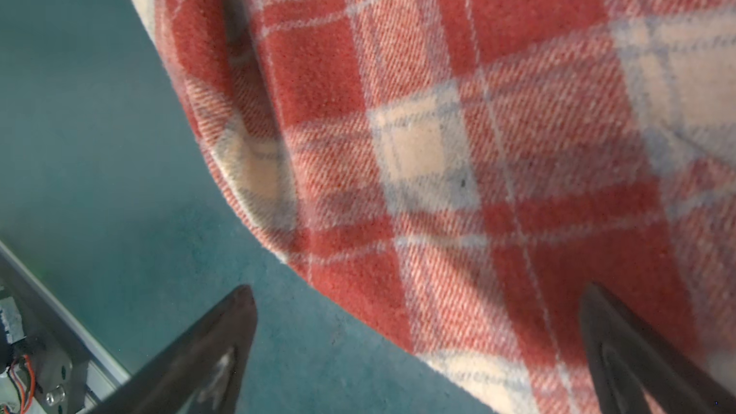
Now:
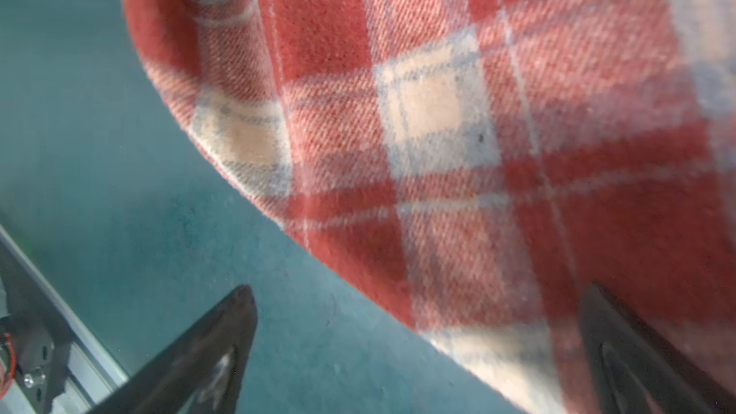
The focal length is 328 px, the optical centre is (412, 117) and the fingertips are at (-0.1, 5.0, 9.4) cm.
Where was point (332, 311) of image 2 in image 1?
[337, 332]
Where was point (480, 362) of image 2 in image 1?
[471, 380]
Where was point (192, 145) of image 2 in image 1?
[206, 169]
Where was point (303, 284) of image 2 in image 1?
[309, 307]
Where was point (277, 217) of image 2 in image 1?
[282, 250]
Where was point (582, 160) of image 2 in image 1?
[550, 210]
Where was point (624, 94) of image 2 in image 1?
[586, 153]
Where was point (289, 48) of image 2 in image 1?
[288, 95]
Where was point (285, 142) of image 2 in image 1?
[289, 178]
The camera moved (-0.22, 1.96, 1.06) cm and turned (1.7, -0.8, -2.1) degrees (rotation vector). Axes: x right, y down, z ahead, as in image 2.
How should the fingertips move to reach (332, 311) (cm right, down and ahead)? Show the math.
Same point in image 1: (337, 332)
Lens distortion: small, but non-square pixels can throw off triangulation
Estimated depth ≈ 14.7 cm
Right of the camera ≈ -3.6 cm
Down from the camera ≈ 8.2 cm
Offset = (right, down, depth) - fingertips = (-3.6, 8.2, 14.7) - (-0.1, 5.0, 9.4) = (-3.5, 3.2, 5.3) cm
Between the fingers? no
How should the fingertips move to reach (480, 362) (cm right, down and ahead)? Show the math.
Same point in image 1: (471, 380)
Lens distortion: small, but non-square pixels can throw off triangulation
Estimated depth ≈ 10.5 cm
Right of the camera ≈ 2.2 cm
Down from the camera ≈ 7.4 cm
Offset = (right, down, depth) - fingertips = (2.2, 7.4, 10.5) - (-0.1, 5.0, 9.4) = (2.3, 2.4, 1.1) cm
Between the fingers? no
